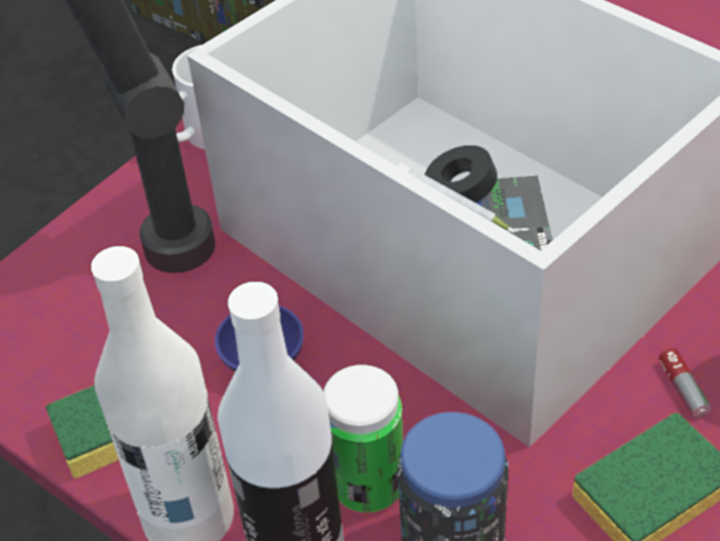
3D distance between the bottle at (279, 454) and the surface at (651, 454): 13 inches
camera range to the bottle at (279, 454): 31 inches
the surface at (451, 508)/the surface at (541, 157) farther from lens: the surface at (541, 157)
